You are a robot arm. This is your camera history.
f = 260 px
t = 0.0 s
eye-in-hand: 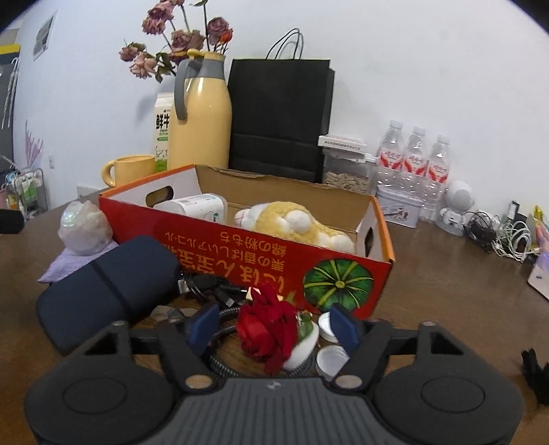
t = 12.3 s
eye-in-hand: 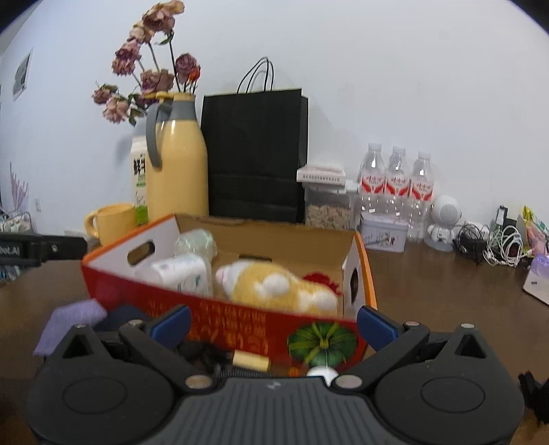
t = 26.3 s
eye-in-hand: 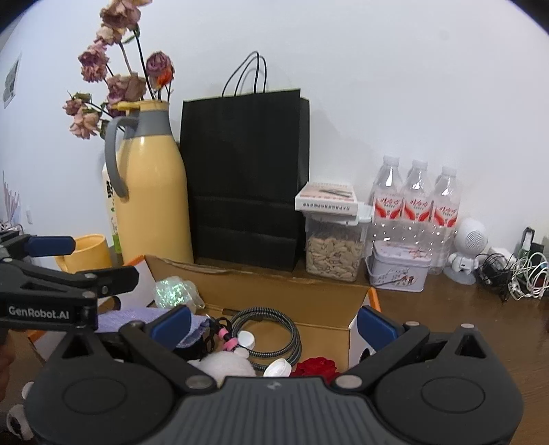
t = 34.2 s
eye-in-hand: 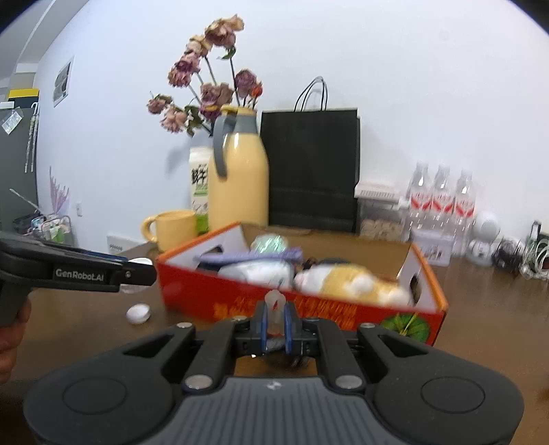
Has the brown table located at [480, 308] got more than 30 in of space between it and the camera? No.
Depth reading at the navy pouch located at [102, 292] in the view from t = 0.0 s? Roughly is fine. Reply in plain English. I'd say 7 in.
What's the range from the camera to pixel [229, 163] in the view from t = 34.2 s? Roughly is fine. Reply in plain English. 19 in from the camera.
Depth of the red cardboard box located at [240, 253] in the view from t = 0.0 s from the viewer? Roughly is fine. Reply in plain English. Somewhere near 9 in.
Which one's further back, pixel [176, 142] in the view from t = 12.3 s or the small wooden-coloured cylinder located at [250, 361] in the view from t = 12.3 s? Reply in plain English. pixel [176, 142] in the view from t = 12.3 s
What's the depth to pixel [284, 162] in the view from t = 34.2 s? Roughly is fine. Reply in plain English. I'd estimate 24 in.
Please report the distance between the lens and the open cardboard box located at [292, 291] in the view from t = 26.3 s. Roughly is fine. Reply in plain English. I'd say 12 in.
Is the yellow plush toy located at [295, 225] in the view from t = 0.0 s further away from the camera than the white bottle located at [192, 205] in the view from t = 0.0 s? No.
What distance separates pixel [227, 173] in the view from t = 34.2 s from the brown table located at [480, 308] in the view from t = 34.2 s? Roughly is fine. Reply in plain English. Somewhere around 21 in.
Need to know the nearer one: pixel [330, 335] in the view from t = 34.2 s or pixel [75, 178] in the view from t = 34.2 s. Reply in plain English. Pixel [330, 335] in the view from t = 34.2 s is closer.
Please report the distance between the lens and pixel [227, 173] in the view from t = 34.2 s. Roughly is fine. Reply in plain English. About 19 in.
